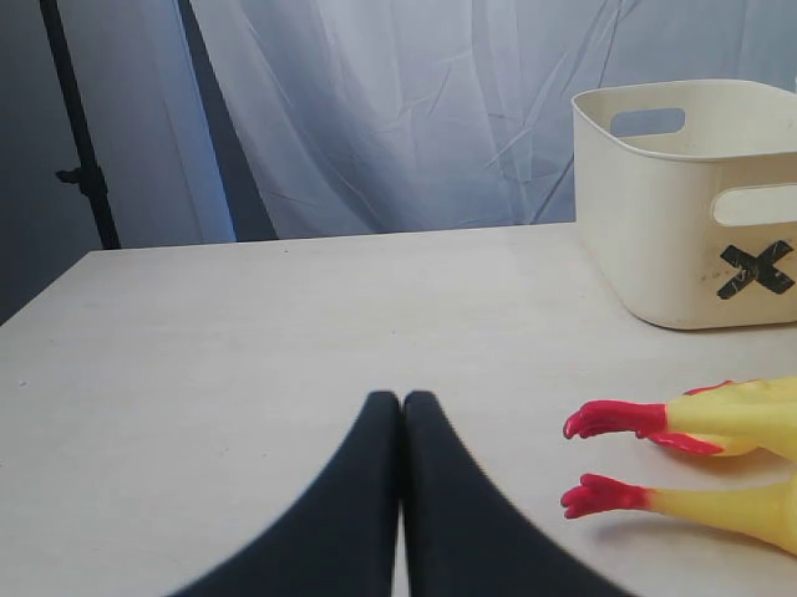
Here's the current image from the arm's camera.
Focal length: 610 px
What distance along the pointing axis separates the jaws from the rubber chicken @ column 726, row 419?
20.4 cm
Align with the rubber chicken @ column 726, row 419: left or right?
right
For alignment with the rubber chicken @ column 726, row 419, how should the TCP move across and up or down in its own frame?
right by 18.8 cm, down by 13.4 cm
